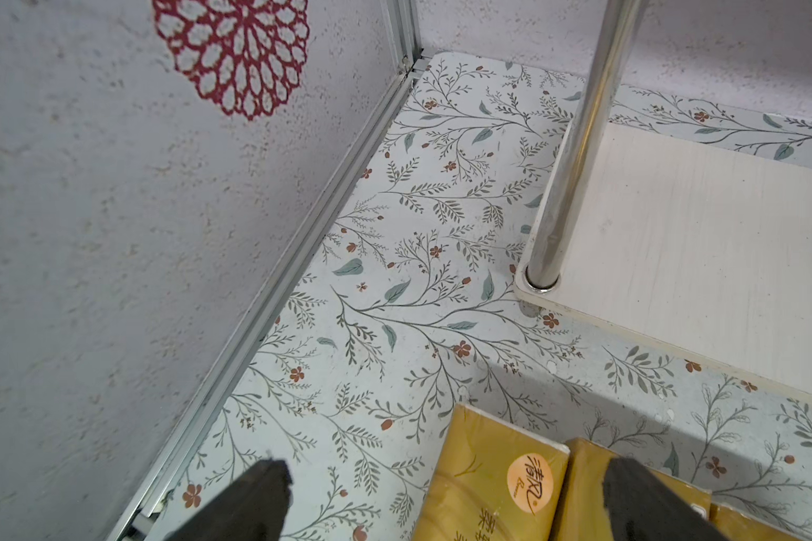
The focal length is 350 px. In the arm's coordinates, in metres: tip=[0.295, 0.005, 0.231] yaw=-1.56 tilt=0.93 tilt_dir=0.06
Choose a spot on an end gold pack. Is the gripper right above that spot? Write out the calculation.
End gold pack: pixel (482, 510)
Spot straight below the gripper: (471, 471)
Offset right in the image: about 0.007 m
Offset up in the image: about -0.021 m
Image right, in the arm's axes = (cos(yaw), sin(yaw)) = (cos(-1.56), sin(-1.56)) = (0.011, -1.000)
Image up, in the arm's axes = (-sin(yaw), cos(yaw)) = (1.000, 0.011)
Move = offset right * image right + offset up * image up = 0.007 * (0.011, -1.000) + (-0.021) * (1.000, 0.011) = (-0.021, -0.007) m
Goal = tip + move = (0.295, 0.005) + (-0.021, -0.007) = (0.274, -0.002) m
Distance to move = sqrt((-0.021)^2 + (-0.007)^2) = 0.022 m
Lined up (within 0.02 m)? 0.022 >= 0.02, so no
